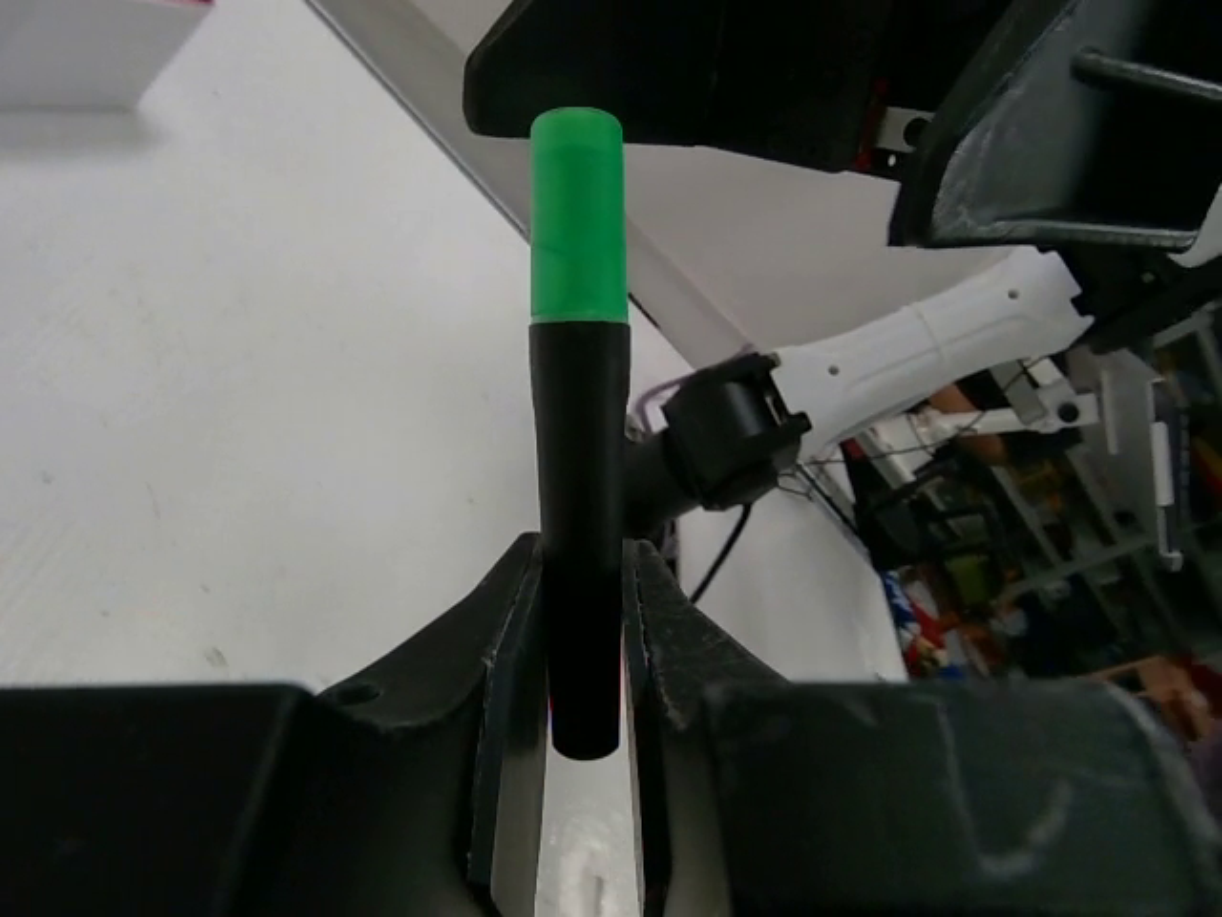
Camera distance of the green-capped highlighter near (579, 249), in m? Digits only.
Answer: 0.112
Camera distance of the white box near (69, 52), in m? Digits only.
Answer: 0.300
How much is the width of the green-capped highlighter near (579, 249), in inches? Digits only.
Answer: 0.5
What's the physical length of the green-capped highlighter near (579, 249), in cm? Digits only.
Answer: 10.2
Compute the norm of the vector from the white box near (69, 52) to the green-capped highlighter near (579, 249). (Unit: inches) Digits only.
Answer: 12.4
